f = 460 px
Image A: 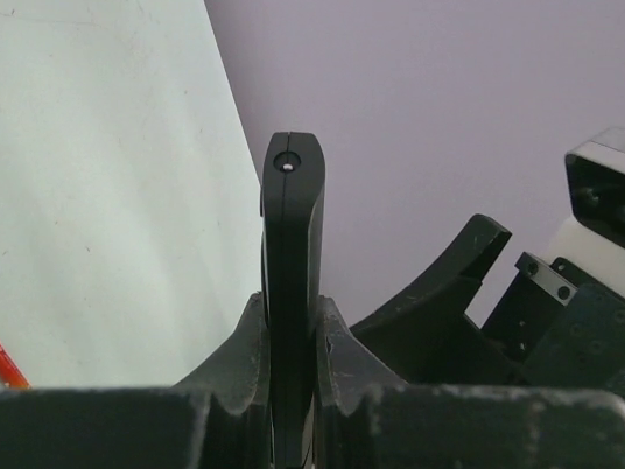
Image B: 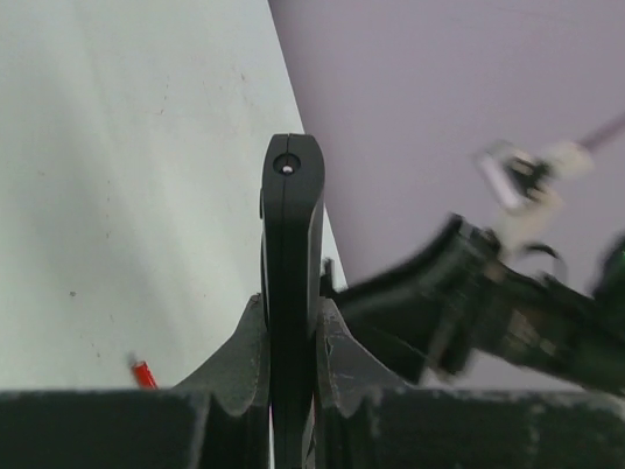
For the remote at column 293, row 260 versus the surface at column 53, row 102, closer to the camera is the remote at column 293, row 260.
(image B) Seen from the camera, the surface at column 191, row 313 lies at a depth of 41.7 cm.
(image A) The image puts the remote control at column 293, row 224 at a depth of 9.2 cm.
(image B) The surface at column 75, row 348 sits 30.2 cm from the camera.
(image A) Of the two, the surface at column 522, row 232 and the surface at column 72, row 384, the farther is the surface at column 522, row 232.
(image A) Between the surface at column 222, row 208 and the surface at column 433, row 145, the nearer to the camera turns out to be the surface at column 222, row 208.
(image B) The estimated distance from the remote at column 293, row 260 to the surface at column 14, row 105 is 30.3 cm.
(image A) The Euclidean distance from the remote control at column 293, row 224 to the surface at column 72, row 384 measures 30.0 cm.
